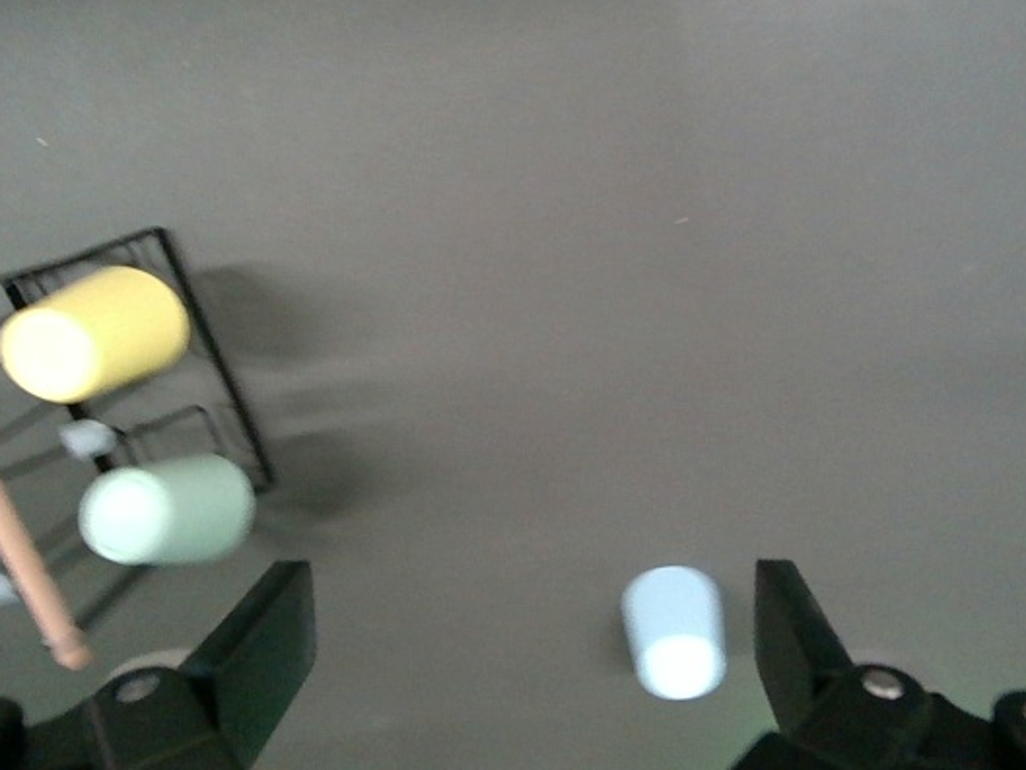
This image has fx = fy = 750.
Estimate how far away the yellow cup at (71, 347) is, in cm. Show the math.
Actual span ≈ 11.4 cm
Opposite edges: (11, 376), (177, 298)
Apparent span = √((177 − 11)² + (376 − 298)²) = 183 px
Depth = focal length × actual span ÷ apparent span = 750 × 11.4 ÷ 183 = 46.7 cm
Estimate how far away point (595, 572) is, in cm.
64.0
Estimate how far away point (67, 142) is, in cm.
55.4
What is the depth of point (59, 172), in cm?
56.0
